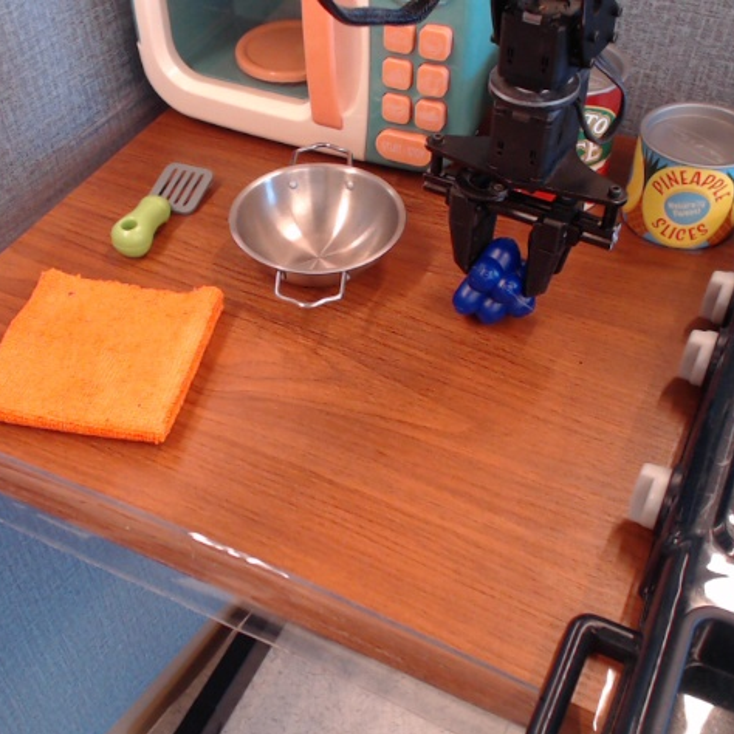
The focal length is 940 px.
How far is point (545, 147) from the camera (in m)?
0.426
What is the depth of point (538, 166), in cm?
43.3
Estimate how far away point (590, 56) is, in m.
0.404
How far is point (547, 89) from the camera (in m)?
0.406
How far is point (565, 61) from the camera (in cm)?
40.3
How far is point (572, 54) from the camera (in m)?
0.403
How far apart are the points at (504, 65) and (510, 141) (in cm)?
3.6
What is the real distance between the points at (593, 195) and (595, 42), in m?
0.067
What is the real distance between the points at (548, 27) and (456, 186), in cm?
9.7
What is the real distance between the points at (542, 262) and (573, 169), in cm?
4.7
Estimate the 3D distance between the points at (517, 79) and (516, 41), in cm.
1.7
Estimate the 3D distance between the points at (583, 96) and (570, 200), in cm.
4.9
